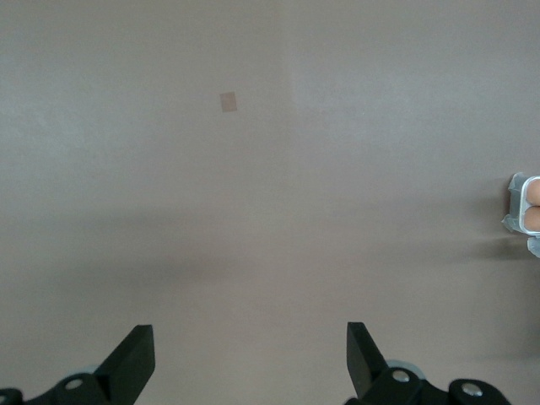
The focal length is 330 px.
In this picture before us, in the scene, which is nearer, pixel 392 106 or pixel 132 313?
pixel 392 106

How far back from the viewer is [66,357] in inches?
22.75

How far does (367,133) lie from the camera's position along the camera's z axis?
53.7 centimetres

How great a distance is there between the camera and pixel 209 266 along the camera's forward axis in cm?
56.2

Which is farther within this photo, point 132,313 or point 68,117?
point 132,313

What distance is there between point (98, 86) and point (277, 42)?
0.29 metres

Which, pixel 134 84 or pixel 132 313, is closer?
pixel 134 84

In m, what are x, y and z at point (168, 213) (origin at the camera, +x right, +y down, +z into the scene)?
(-0.174, 0.011, 0.545)

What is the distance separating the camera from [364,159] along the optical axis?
54.3cm

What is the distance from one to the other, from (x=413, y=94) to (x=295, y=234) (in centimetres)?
29.9

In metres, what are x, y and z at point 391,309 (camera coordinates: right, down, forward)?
(0.213, 0.186, 0.587)

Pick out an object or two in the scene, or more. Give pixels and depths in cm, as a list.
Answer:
- box (516, 198): 54.3 cm

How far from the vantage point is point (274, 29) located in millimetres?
506

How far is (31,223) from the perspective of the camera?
0.54 metres

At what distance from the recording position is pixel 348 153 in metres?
0.54

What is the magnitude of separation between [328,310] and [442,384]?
0.27 m

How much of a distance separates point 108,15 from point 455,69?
552 mm

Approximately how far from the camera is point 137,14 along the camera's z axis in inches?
19.50
